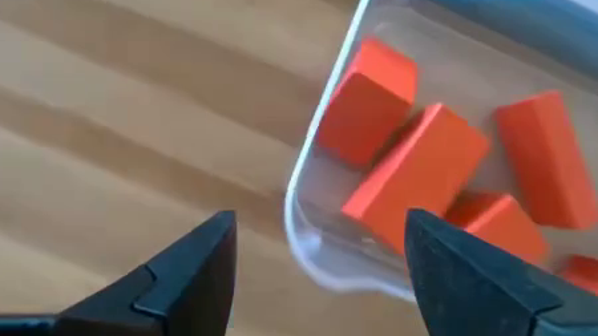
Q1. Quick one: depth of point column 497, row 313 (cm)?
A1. 7.0 cm

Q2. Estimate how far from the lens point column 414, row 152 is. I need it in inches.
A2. 7.1 in

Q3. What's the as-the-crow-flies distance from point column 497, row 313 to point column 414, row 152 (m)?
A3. 0.116 m

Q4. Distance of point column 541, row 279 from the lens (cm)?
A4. 7.1 cm

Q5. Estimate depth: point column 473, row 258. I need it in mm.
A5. 79 mm

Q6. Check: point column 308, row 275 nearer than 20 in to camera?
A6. yes

